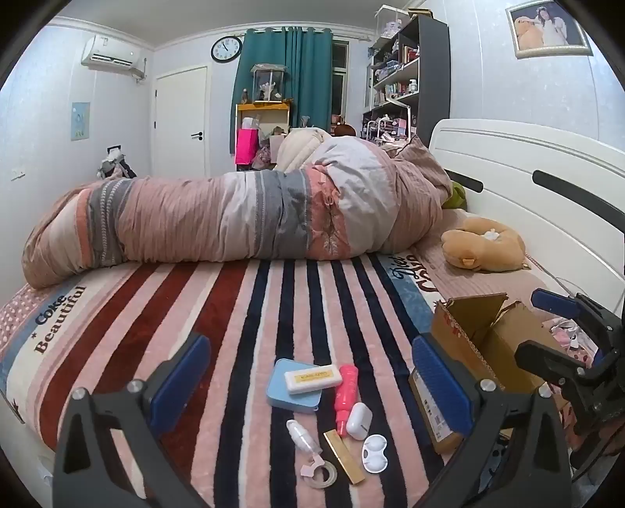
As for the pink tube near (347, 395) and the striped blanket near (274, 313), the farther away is the striped blanket.
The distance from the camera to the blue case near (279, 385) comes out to 12.6 inches.
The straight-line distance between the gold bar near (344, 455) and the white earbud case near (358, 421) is 2.1 inches.
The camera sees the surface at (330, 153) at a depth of 27.2 inches.
